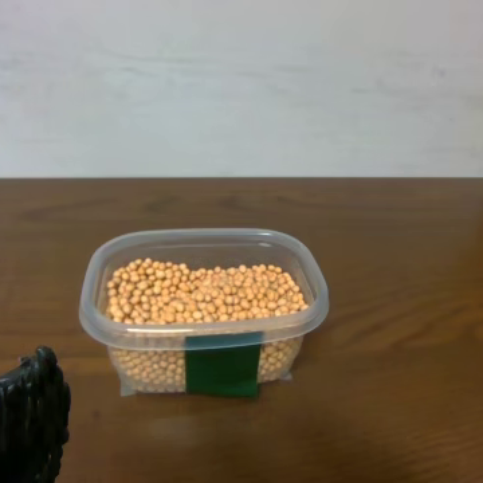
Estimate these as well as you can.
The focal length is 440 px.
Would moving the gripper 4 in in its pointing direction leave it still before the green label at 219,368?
yes
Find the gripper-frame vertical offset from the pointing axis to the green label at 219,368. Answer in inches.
4.6 in down
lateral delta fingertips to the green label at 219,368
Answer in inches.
1.4 in to the left
